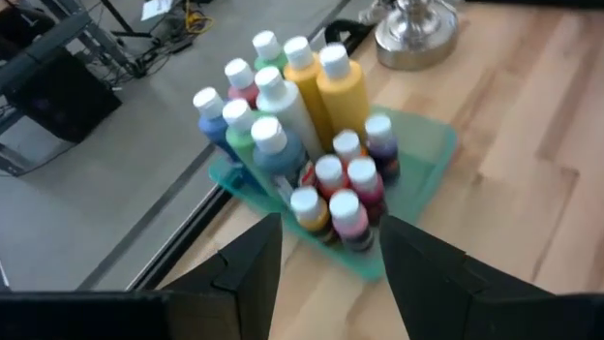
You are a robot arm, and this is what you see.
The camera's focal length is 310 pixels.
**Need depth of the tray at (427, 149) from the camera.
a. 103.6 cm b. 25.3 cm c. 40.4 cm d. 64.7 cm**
c

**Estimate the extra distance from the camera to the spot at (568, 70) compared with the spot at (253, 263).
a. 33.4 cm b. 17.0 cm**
a

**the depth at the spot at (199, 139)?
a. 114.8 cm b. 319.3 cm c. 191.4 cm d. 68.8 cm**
c

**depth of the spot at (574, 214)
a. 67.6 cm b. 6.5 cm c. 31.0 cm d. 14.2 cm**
c

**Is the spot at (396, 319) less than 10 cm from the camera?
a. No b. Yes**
a

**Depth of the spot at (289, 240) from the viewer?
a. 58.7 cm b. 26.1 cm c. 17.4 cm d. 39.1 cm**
d

